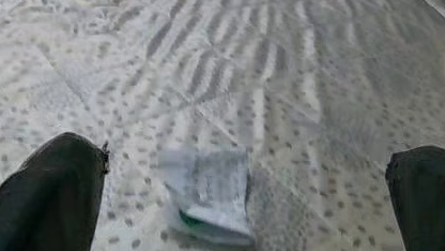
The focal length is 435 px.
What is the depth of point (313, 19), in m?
0.684
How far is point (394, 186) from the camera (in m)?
0.104
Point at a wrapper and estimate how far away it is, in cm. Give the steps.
Location: (210, 193)
Edge pixels: (202, 149), (208, 241)
Size in the image = √((208 − 202)² + (241 − 149)²) = 92 px
Physical size ≈ 7.4 cm
Depth = focal length × physical size ÷ size in the image = 435 × 7.4 ÷ 92 = 35.0 cm
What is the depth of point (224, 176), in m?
0.350
